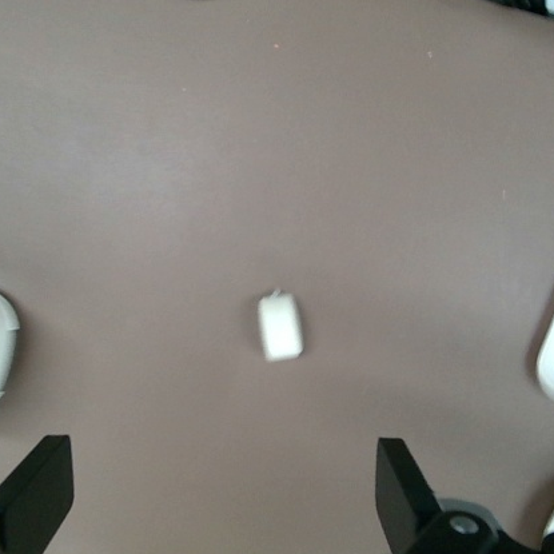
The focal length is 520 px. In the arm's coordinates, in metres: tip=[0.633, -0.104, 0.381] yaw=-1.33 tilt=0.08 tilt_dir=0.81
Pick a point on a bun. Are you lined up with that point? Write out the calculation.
Bun: at (279, 327)
Going straight down, the gripper lands at: (262, 327)
Error right in the image ≈ 0.016 m
Error up in the image ≈ 0.000 m
Image right, in the arm's axes = (cos(yaw), sin(yaw)) = (cos(-1.33), sin(-1.33)) = (0.238, -0.971)
Image up, in the arm's axes = (-sin(yaw), cos(yaw)) = (0.971, 0.238)
Move = error right · image right + error up · image up = 0.016 · (0.238, -0.971) + 0.000 · (0.971, 0.238) = (0.004, -0.016) m
New position = tip + move = (0.633, -0.104) + (0.004, -0.016) = (0.637, -0.120) m
Distance to move = √(0.004² + (-0.016)²) = 0.016 m
Lined up (within 0.02 m)? 0.016 < 0.02, so yes
